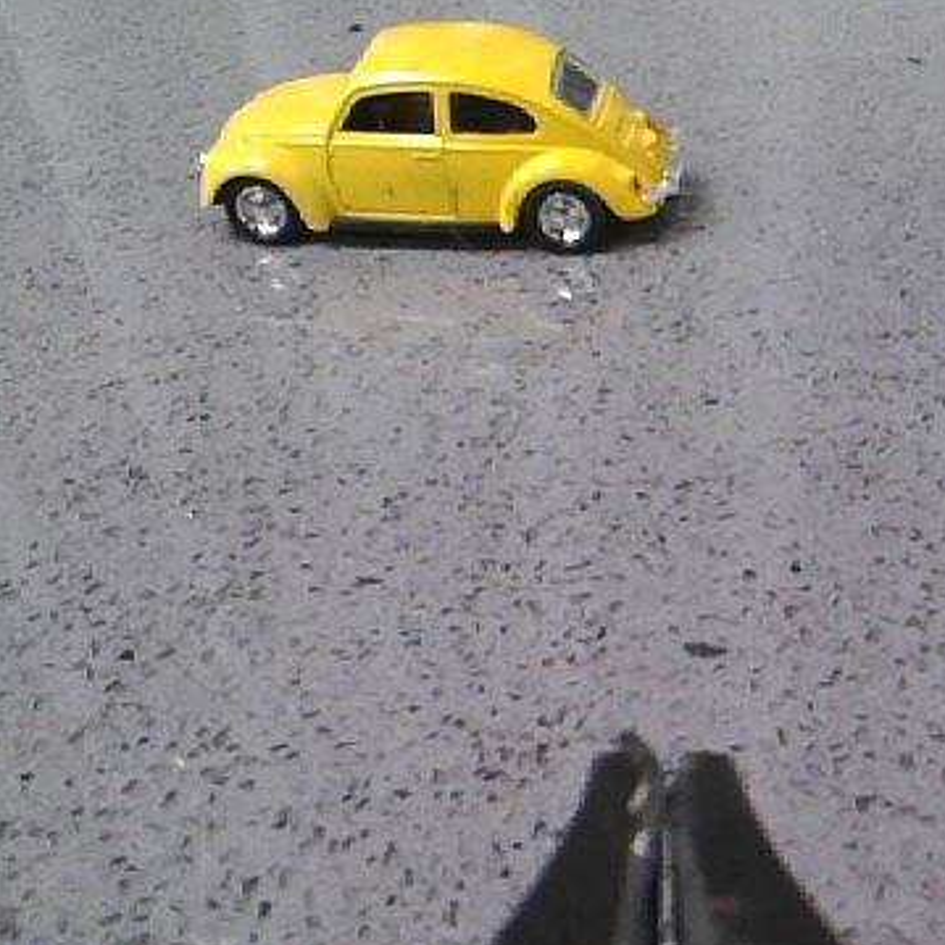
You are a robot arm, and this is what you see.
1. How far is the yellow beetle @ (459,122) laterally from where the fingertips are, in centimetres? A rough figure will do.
left: 4
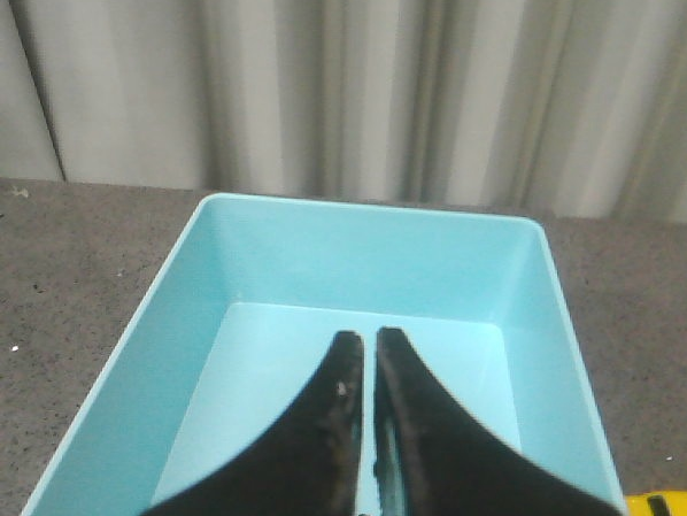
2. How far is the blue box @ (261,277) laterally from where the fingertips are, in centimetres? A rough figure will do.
left: 8
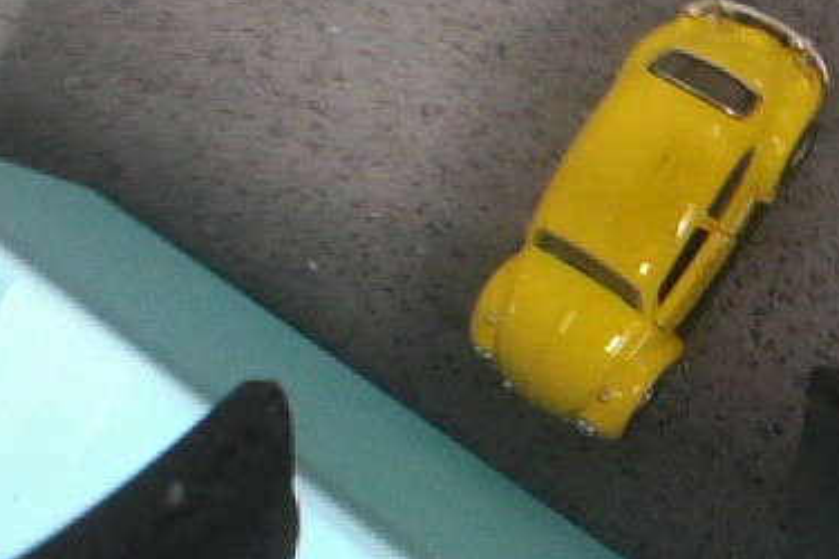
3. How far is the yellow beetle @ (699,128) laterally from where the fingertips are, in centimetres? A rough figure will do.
right: 4
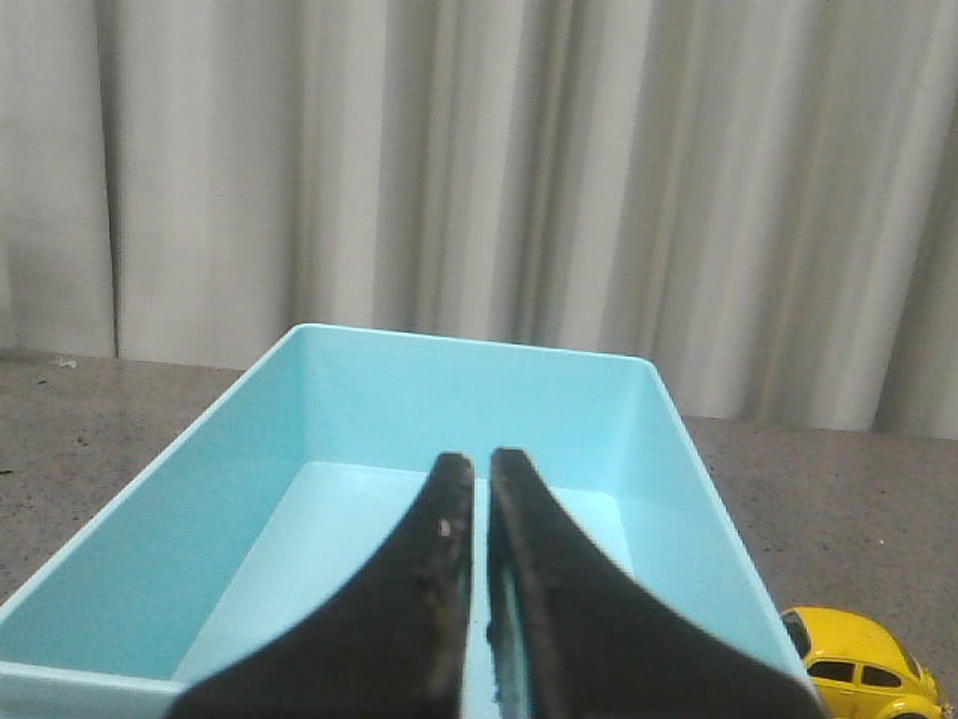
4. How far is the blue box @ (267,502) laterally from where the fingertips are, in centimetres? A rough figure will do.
left: 12
